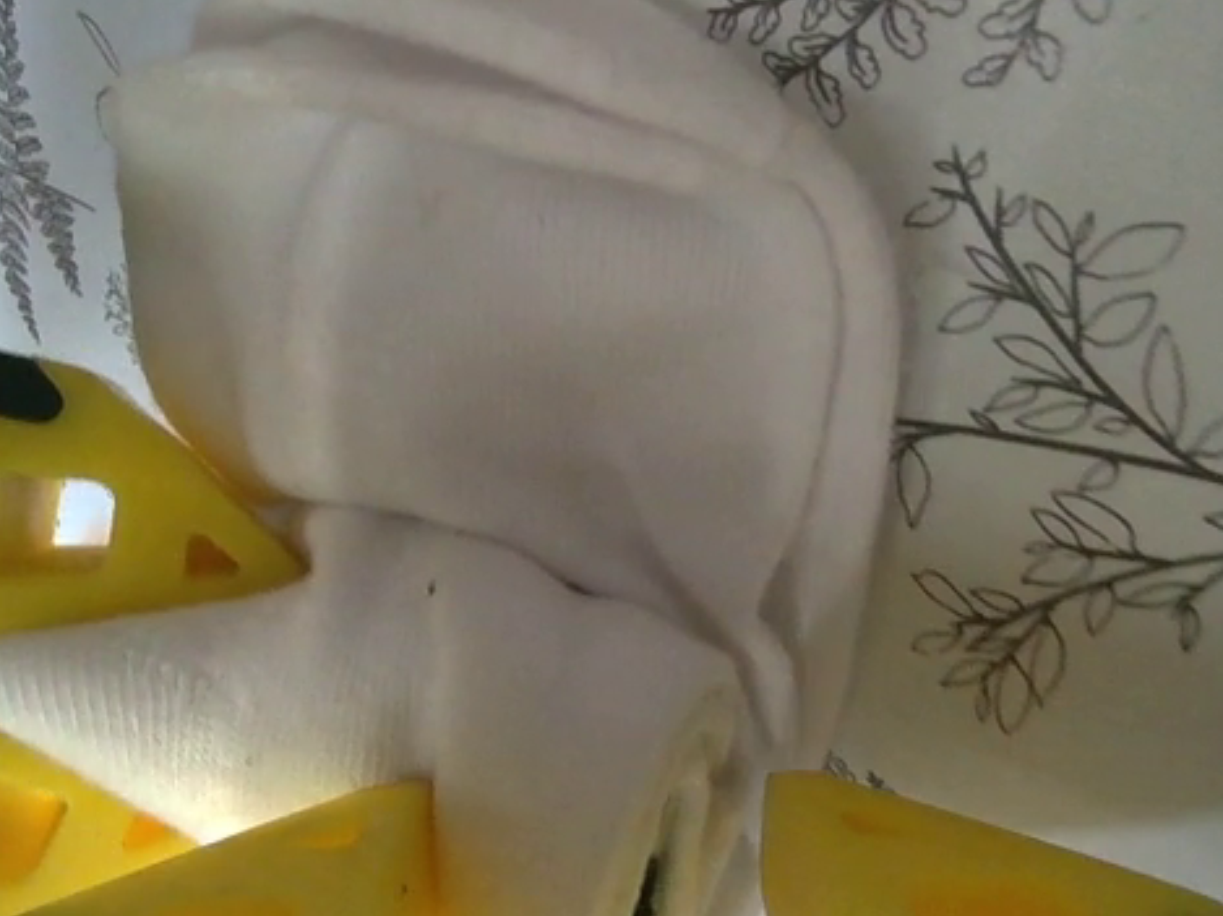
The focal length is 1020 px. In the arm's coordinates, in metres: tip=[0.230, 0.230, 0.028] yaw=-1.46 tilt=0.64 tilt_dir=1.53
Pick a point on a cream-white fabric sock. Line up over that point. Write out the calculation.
Cream-white fabric sock: pixel (528, 332)
Spot straight below the gripper: (602, 823)
Error right in the picture ~ -0.013 m
Error up in the picture ~ 0.043 m
Picture right, in the arm's axes = (cos(yaw), sin(yaw)) = (cos(-1.46), sin(-1.46)) = (0.111, -0.994)
Picture up, in the arm's axes = (-sin(yaw), cos(yaw)) = (0.994, 0.111)
Move = error right * picture right + error up * picture up = -0.013 * (0.111, -0.994) + 0.043 * (0.994, 0.111) = (0.041, 0.018) m
Target = tip + move = (0.230, 0.230) + (0.041, 0.018) = (0.271, 0.248) m
Length of the move = sqrt(0.041**2 + 0.018**2) = 0.045 m
Lined up to begin with (within 0.02 m)? 0.045 >= 0.02, so no
